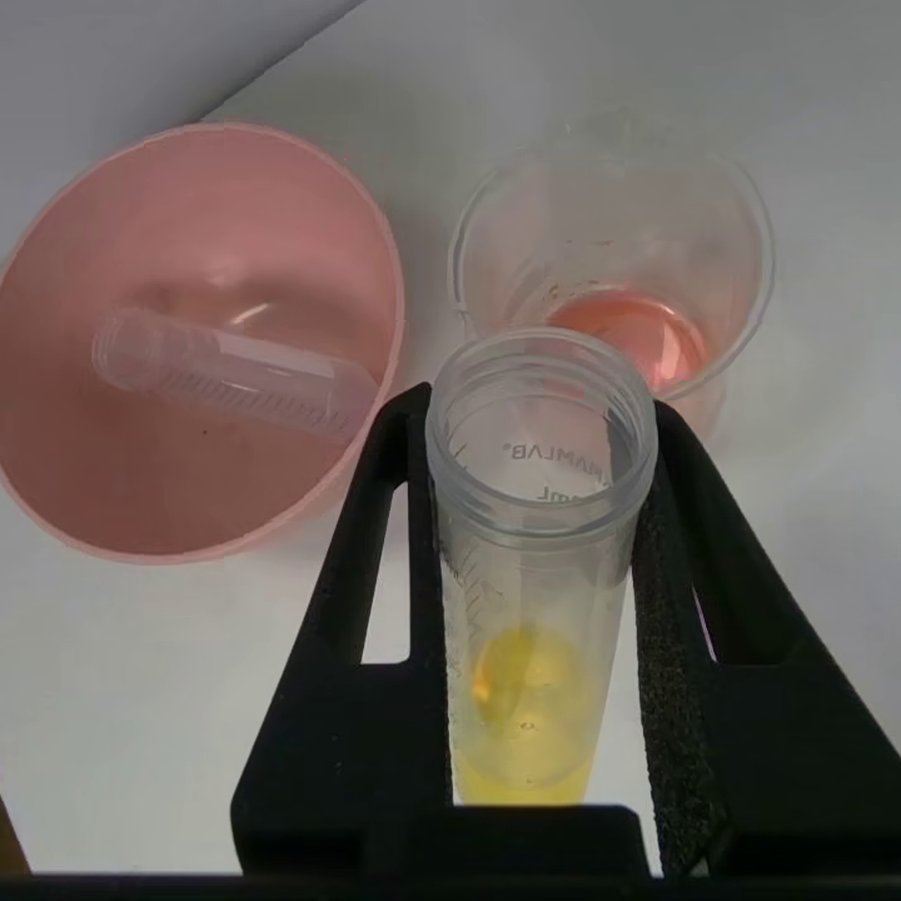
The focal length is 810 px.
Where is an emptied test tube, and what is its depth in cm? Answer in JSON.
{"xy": [528, 521], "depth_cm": 10.5}
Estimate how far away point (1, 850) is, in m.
1.111
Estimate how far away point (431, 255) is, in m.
0.332
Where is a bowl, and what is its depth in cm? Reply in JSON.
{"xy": [217, 229], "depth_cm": 31.0}
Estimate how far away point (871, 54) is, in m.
0.313
